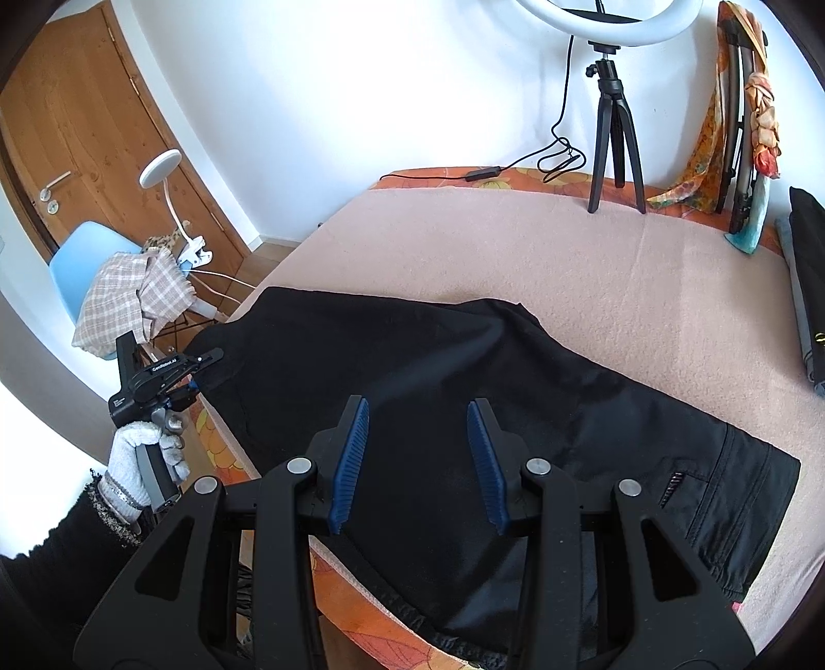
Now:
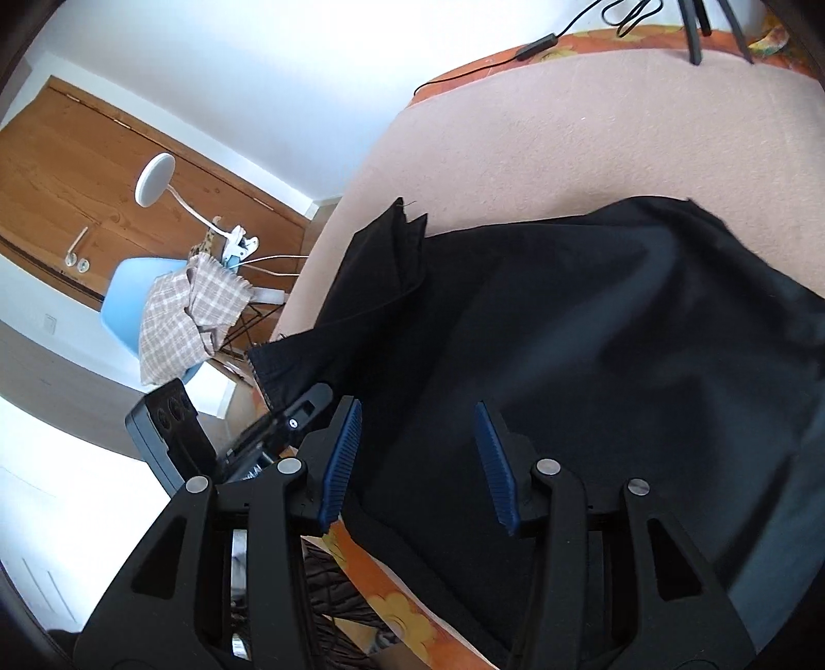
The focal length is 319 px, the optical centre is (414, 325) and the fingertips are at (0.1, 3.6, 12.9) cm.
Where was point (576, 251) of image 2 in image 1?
[443, 324]
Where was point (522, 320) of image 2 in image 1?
[401, 357]
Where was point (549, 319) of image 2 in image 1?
[417, 359]
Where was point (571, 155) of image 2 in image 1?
[466, 266]
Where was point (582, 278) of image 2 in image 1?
[439, 338]
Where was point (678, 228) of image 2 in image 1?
[506, 319]
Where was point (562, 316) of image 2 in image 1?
[425, 358]
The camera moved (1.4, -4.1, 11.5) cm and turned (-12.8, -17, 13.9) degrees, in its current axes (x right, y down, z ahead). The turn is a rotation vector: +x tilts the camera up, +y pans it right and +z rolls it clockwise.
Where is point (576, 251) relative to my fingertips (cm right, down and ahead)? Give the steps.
In image 1: (443, 324)
Lens distortion: too large to triangulate
Depth by eye ≈ 15.3 cm
Right of the camera ≈ 8.8 cm
Down from the camera ≈ -4.0 cm
From the fingertips = (right, down, depth) - fingertips = (8.8, -4.0, 15.3) - (0.1, 3.6, 12.9) = (8.7, -7.6, 2.4) cm
Between the fingers? no
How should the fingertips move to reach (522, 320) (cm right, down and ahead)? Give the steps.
In image 1: (401, 357)
Lens distortion: small
With the camera's turn undone = (401, 357) rotated by (12.8, 17, -13.9) degrees = (497, 276)
Disparity in y = 276 - 320 = -44 px
Pixels from centre = 276 - 325 = -49 px
Depth = (focal length * move down - pixels from centre * move ahead) / disparity = (319 * (-4.1) - (-49) * 11.5) / (-44) = (-1307.9 - (-563.5)) / (-44) = -744.4 / (-44) = 16.9 cm
Right of the camera ≈ 6.0 cm
Down from the camera ≈ -0.3 cm
From the fingertips = (right, down, depth) - fingertips = (6.0, -0.3, 16.9) - (0.1, 3.6, 12.9) = (5.9, -3.9, 4.0) cm
Between the fingers? no
